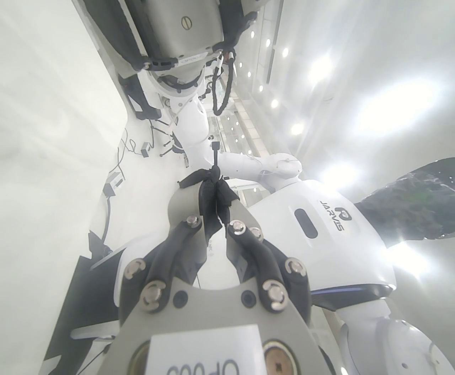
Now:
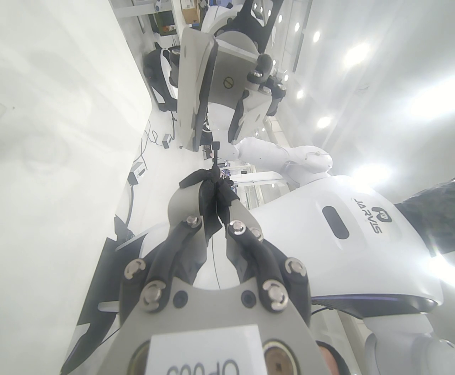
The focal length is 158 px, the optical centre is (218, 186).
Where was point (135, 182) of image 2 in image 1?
[112, 194]
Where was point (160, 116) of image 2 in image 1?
[137, 125]
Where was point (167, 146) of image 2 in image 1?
[146, 155]
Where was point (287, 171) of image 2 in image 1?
[263, 179]
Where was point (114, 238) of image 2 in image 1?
[89, 256]
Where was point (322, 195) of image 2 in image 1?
[294, 199]
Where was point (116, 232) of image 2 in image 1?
[91, 249]
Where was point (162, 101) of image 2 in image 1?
[140, 109]
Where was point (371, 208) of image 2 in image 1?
[334, 209]
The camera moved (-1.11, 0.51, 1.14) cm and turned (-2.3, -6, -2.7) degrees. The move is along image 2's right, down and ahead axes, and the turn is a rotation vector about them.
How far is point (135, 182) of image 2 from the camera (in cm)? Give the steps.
In image 1: (112, 194)
Lens distortion: small
Without the rotation = (112, 194) rotated by (2.3, 6, 2.7) degrees = (134, 183)
Parallax in x = 134 - 135 = -1 px, too small to triangulate
Estimated depth ≈ 154.4 cm
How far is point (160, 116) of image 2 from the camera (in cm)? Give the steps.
In image 1: (137, 125)
Lens distortion: small
Without the rotation = (137, 125) rotated by (2.3, 6, 2.7) degrees = (159, 117)
Parallax in x = 159 - 160 = -1 px, too small to triangulate
Estimated depth ≈ 233.9 cm
